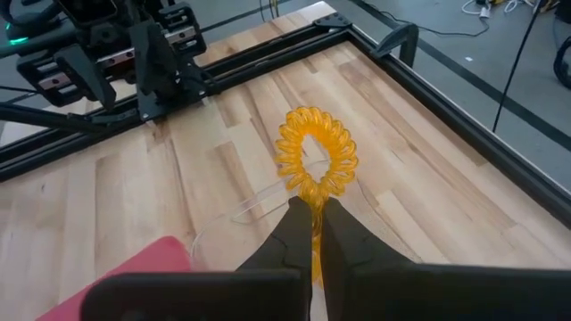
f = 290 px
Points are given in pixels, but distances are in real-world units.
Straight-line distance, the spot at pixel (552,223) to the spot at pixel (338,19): 0.497 m.
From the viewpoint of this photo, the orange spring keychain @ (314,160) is 0.422 m away.
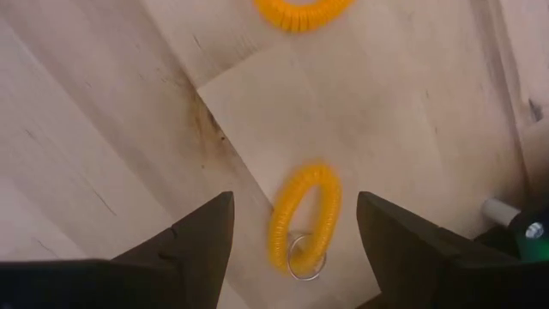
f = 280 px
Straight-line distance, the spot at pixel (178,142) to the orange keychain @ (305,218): 0.077 m.
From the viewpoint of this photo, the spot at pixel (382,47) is 0.130 m away.
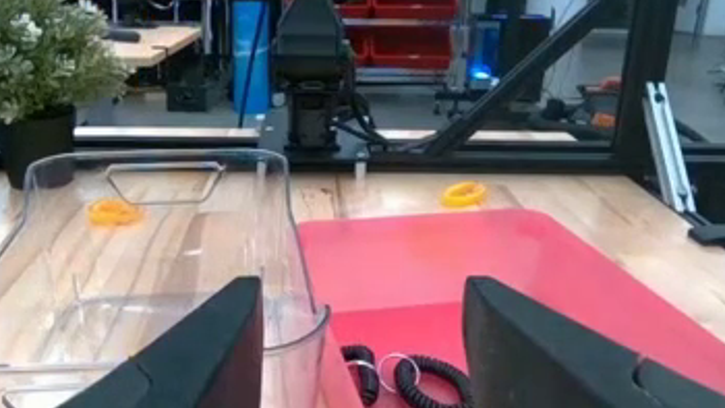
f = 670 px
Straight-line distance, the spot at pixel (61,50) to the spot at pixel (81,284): 0.255 m.
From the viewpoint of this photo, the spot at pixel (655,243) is 0.622 m away.
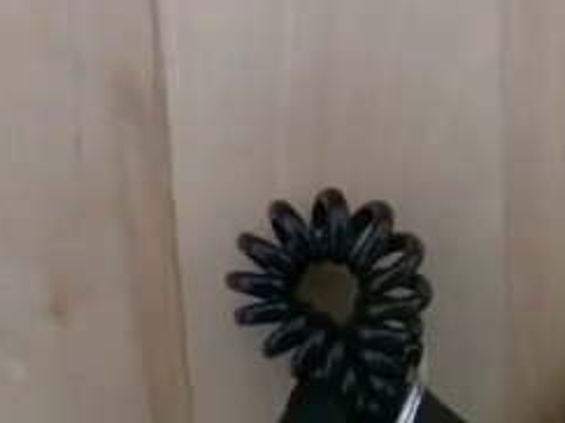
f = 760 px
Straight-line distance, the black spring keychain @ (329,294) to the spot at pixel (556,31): 0.041 m.
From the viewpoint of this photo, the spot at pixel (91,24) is 0.089 m away.
